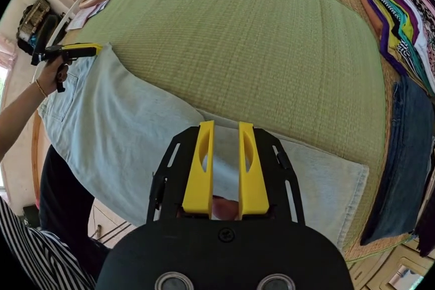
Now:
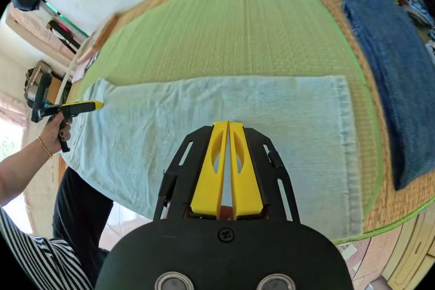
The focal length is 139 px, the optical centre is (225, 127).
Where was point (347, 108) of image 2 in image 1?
[360, 191]
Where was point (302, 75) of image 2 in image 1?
[346, 154]
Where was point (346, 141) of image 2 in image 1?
[348, 214]
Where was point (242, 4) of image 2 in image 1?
[317, 31]
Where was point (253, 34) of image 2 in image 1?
[324, 87]
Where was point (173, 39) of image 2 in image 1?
[228, 36]
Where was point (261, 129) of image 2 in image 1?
[306, 197]
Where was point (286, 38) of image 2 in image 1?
[348, 108]
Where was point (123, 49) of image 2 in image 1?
[144, 11]
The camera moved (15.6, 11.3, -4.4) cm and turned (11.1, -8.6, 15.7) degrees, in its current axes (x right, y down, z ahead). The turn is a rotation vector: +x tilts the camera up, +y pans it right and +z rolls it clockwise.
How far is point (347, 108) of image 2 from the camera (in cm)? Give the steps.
In image 1: (360, 191)
Lens distortion: too large to triangulate
Depth ≈ 16.9 cm
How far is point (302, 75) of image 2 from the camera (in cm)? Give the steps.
In image 1: (346, 154)
Lens distortion: too large to triangulate
Depth ≈ 21.6 cm
